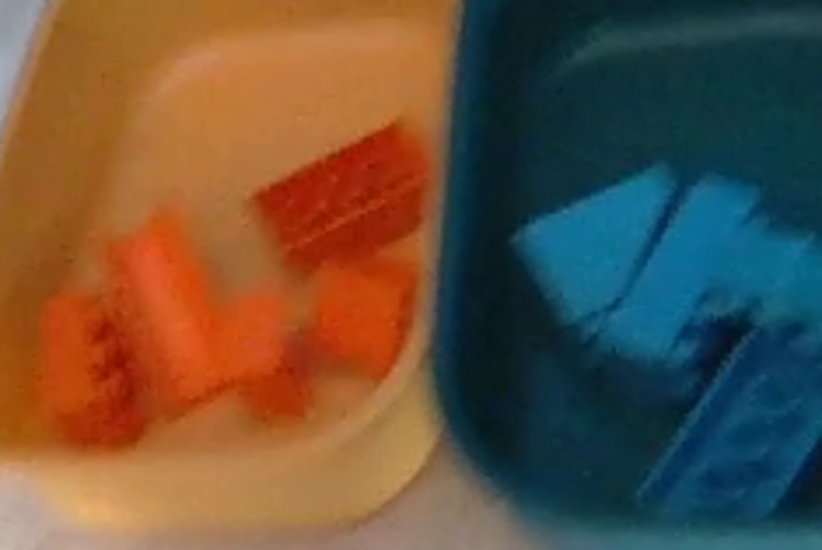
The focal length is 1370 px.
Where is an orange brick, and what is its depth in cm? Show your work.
Position in the image: (365, 299)
Edge pixels: (360, 372), (368, 260)
Apparent size = sqrt((368 - 360)^2 + (372 - 260)^2) = 112 px
Actual size: about 3.6 cm
Depth = focal length * actual size / apparent size = 1370 * 3.6 / 112 = 44.0 cm
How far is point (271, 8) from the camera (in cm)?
55.3
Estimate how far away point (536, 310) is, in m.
0.438
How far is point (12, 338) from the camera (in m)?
0.461
